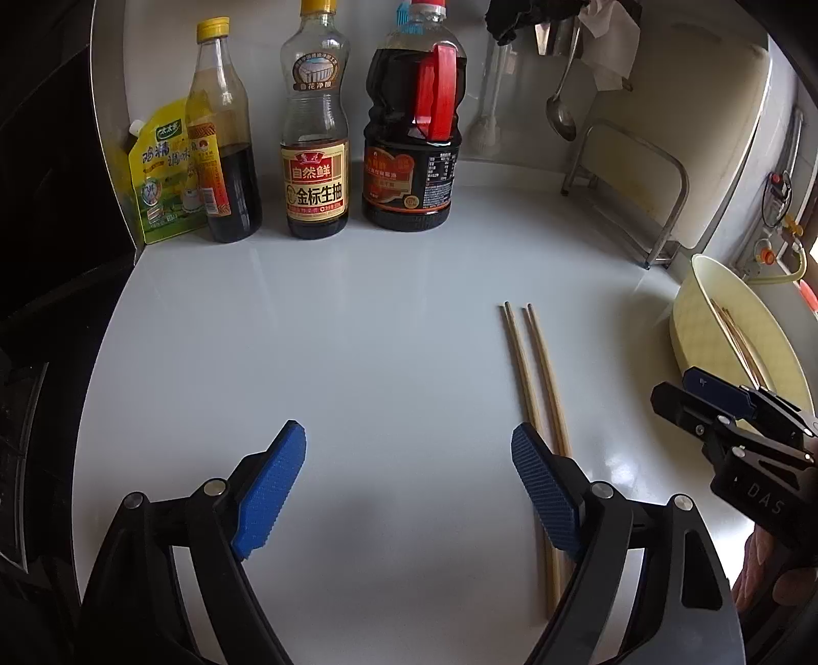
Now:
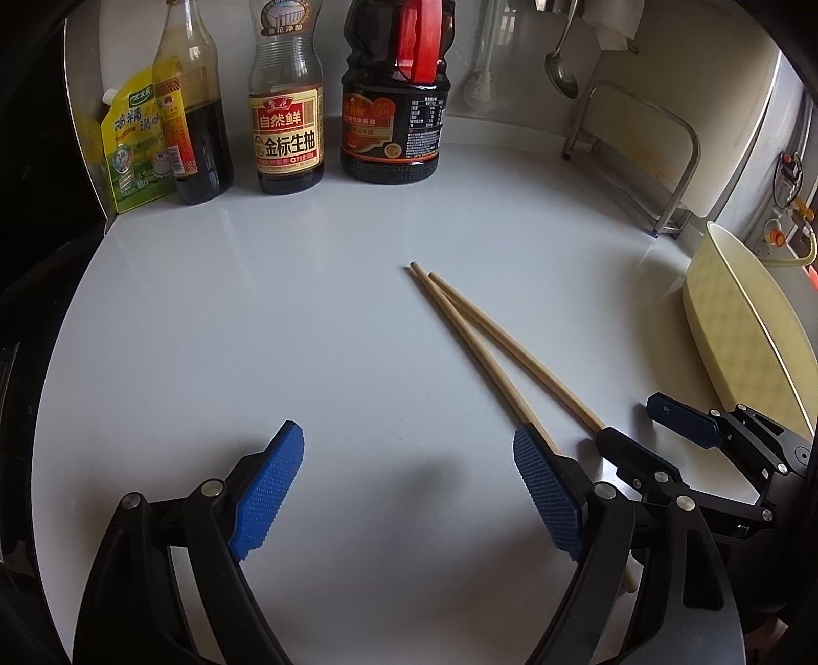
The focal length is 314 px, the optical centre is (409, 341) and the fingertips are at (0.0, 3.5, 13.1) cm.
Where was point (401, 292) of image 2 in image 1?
[413, 321]
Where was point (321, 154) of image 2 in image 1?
[346, 202]
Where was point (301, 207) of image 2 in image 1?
[327, 250]
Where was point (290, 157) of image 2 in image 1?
[319, 207]
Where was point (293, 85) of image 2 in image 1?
[321, 136]
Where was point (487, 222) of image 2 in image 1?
[495, 265]
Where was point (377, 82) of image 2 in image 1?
[397, 138]
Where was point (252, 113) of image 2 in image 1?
[284, 163]
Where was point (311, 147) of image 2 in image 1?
[338, 197]
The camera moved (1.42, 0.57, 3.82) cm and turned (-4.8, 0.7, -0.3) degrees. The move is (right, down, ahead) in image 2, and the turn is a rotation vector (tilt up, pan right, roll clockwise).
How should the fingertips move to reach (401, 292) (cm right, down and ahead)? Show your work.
Match in image 1: (413, 321)
Lens distortion: small
Without the rotation = (413, 321) rotated by (4.8, -0.7, 0.3) degrees = (409, 294)
Shift in x = 409 - 401 = 8 px, too small to triangulate
Depth by eye: about 19.2 cm
Right of the camera = (x - centre x) * depth / focal length = (401 - 409) * 19.2 / 314 = -0.5 cm
Down from the camera = (y - centre y) * depth / focal length = (292 - 341) * 19.2 / 314 = -3.0 cm
From the fingertips = (right, down, depth) - fingertips = (-0.5, -3.0, 19.2) - (0.0, 3.5, 13.1) = (-0.5, -6.5, 6.1) cm
Between the fingers? no
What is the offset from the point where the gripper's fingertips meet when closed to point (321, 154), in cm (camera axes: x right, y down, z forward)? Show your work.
Match in image 1: (346, 202)
Lens distortion: too large to triangulate
Depth by eye: about 24.5 cm
Right of the camera: about -8.1 cm
Down from the camera: about -17.4 cm
From the fingertips = (right, down, depth) - fingertips = (-8.1, -17.4, 24.5) - (0.0, 3.5, 13.1) = (-8.1, -20.9, 11.4) cm
Between the fingers? no
